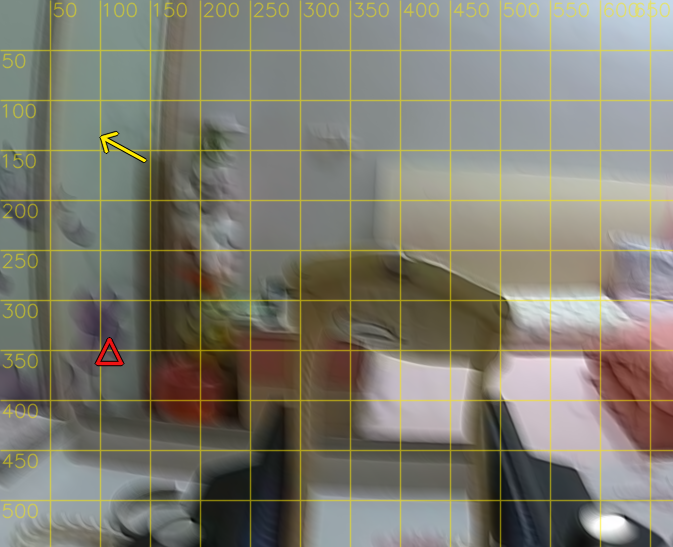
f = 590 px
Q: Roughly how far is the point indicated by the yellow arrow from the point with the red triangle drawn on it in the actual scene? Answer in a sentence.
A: Measured point to point, the point indicated by the yellow arrow and the point with the red triangle drawn on it are 2.3 ft apart.
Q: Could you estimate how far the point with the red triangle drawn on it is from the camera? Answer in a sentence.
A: From the lens, the point with the red triangle drawn on it is about 6.2 ft away.
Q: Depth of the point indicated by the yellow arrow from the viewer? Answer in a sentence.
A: Measured from the camera, the point indicated by the yellow arrow is 5.8 ft away.
